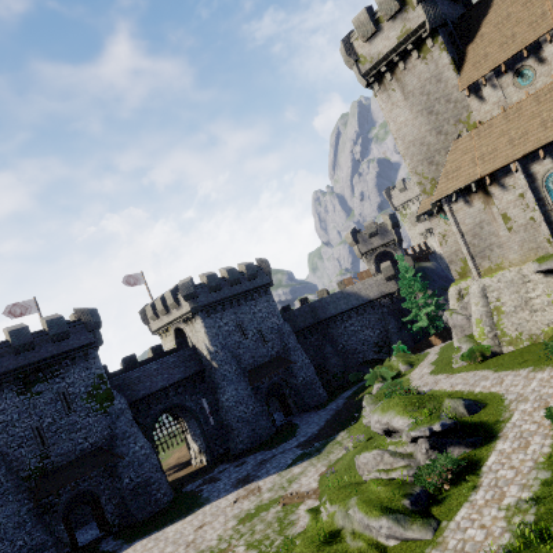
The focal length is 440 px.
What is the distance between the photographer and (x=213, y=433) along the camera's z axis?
4469 cm

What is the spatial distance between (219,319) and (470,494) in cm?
3393

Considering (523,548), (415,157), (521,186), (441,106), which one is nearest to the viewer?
(523,548)

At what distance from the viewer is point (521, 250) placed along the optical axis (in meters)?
25.1

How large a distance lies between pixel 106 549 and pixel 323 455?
648 inches

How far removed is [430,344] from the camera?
4515 cm

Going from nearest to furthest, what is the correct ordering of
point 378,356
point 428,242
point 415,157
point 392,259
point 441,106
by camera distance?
1. point 441,106
2. point 415,157
3. point 378,356
4. point 392,259
5. point 428,242

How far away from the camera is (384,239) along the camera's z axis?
55584 millimetres

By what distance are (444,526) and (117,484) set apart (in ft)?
96.1

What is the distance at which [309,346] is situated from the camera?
176ft

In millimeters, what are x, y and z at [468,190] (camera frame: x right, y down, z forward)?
(11997, -5311, 26632)

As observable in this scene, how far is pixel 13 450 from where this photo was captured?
32.3 metres

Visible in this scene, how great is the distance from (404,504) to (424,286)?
34881 millimetres

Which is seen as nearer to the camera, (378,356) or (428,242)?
(378,356)

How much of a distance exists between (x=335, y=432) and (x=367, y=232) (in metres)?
28.2

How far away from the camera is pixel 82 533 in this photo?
3862 cm

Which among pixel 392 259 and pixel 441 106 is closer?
pixel 441 106

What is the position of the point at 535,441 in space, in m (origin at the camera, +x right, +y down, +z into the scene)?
(9.08, 5.78, 14.77)

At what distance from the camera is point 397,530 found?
522 inches

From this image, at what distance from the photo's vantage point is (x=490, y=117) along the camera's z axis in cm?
2746

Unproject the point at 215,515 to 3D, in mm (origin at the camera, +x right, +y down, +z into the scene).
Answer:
(-3709, 15052, 28199)

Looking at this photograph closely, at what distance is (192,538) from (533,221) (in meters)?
27.0

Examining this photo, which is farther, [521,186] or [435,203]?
[435,203]
